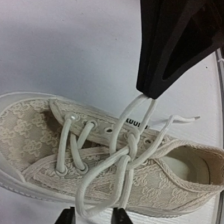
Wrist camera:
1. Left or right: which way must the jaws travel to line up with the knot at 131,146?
Right
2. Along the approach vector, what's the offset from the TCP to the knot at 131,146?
47 millimetres
